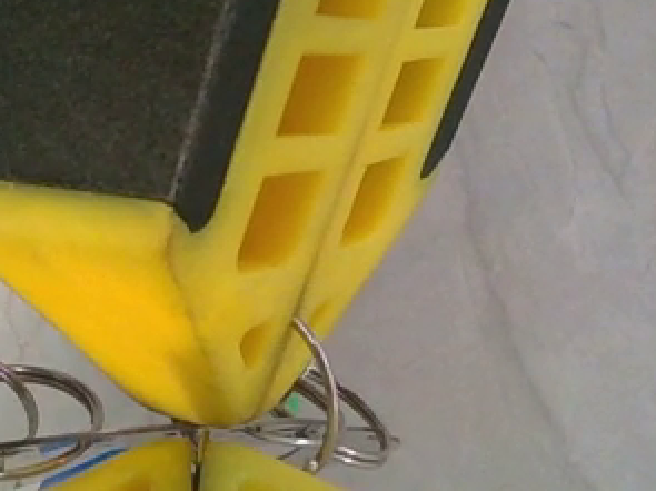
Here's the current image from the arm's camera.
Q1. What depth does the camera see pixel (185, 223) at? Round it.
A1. 7 cm.

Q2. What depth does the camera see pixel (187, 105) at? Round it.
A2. 6 cm.

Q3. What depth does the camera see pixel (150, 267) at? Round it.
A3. 7 cm.

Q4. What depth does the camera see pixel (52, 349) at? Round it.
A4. 27 cm.

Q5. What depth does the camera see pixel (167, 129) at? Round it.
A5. 6 cm.

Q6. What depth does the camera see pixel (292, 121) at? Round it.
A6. 8 cm.

